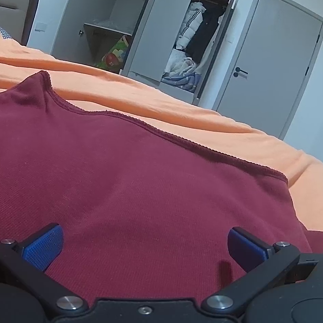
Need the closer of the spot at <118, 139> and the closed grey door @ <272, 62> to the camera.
spot at <118, 139>
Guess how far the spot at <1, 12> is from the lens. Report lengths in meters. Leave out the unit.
1.42
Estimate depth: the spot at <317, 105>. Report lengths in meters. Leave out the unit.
2.54
